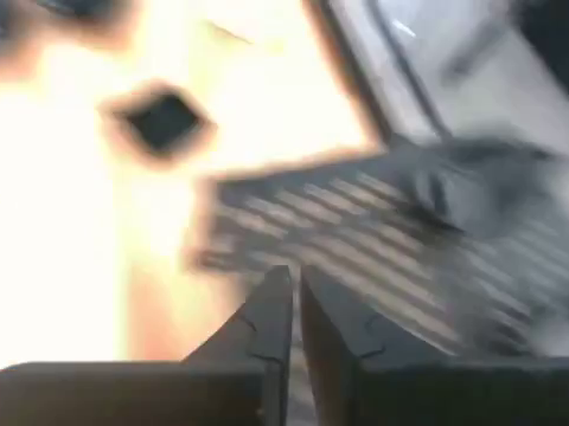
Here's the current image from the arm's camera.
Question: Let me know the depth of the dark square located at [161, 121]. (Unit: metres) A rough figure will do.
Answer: 0.34

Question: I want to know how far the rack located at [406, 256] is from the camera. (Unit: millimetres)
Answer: 360

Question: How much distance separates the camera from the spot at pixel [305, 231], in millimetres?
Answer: 341

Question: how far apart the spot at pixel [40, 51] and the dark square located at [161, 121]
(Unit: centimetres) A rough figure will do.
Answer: 13

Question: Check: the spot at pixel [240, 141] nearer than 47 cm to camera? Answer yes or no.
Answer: Yes

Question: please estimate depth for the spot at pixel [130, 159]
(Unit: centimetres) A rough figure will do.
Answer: 32

